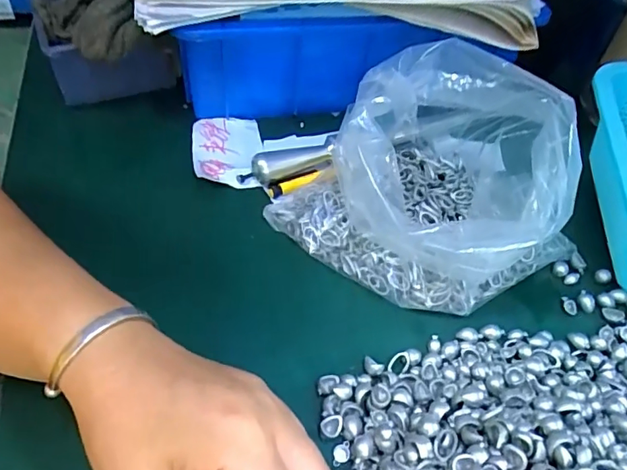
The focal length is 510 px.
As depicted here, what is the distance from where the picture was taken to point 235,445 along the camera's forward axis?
19.2cm

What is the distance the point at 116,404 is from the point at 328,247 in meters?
0.164

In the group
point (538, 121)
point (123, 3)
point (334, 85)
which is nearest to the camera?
point (538, 121)

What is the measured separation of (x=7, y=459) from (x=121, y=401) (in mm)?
89

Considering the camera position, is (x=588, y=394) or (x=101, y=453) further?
(x=588, y=394)

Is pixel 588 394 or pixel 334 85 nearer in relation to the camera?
pixel 588 394

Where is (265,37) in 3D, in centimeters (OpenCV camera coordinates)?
(-3.4, -13.9, 36.2)

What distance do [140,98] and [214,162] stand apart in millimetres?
110

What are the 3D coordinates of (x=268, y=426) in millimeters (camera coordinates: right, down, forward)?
(-18, 77, 208)

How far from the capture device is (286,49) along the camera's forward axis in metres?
0.384

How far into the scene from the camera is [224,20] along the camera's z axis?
344 millimetres

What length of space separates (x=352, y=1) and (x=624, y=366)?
0.285m

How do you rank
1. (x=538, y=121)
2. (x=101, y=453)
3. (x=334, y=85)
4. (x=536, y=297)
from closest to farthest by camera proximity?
(x=101, y=453), (x=538, y=121), (x=536, y=297), (x=334, y=85)

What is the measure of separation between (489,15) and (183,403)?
30.8cm

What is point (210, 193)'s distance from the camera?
1.201ft

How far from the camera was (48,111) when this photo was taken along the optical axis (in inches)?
16.70

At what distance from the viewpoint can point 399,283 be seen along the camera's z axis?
31.4cm

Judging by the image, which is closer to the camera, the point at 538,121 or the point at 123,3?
the point at 538,121

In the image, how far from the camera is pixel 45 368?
0.222 metres

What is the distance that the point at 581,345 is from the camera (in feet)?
0.992

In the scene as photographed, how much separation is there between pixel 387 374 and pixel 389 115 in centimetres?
17.3

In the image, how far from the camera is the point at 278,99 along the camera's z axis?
1.540 ft

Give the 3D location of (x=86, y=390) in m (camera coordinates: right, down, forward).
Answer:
(-0.091, 0.063, 0.207)
